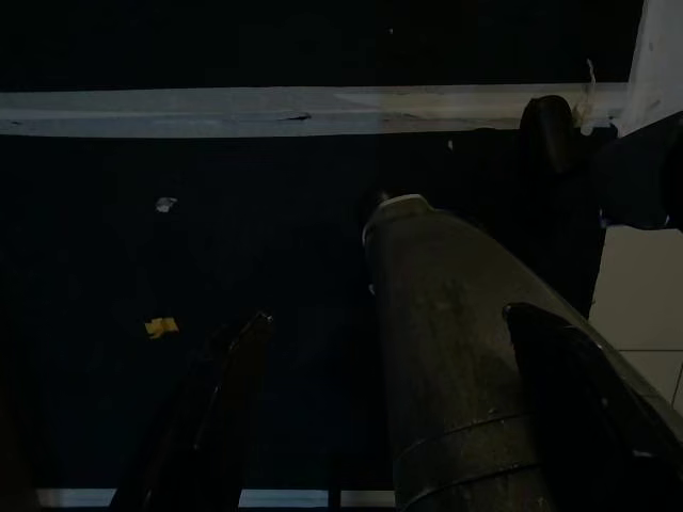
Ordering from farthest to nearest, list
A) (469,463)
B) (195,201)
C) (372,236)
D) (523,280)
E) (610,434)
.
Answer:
(195,201)
(372,236)
(523,280)
(469,463)
(610,434)

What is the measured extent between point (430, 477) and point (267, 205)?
42.5 cm

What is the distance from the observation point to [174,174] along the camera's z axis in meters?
0.484

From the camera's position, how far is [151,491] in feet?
0.200

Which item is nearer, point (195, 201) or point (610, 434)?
point (610, 434)

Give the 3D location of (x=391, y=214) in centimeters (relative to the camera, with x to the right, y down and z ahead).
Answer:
(3.6, -3.2, 34.4)

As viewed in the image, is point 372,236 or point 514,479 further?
point 372,236

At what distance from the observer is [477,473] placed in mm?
92

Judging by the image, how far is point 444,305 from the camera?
0.441 ft

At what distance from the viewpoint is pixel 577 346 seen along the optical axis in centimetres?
8.1

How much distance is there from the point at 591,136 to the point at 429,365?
1.515ft

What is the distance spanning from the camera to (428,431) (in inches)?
4.18

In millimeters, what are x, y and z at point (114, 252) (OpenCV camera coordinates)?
(-272, -3, 512)

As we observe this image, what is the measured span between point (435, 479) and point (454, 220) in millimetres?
162

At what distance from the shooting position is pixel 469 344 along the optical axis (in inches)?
4.65

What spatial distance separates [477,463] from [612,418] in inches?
1.35

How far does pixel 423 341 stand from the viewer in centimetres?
12.7

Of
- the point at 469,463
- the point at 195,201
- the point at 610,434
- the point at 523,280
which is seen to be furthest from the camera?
the point at 195,201

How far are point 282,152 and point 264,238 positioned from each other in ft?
0.333

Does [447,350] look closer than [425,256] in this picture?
Yes

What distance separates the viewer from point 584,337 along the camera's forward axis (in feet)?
0.274

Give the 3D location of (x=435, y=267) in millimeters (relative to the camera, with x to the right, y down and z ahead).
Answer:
(32, 4, 155)

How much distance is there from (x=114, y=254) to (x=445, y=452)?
51.0cm
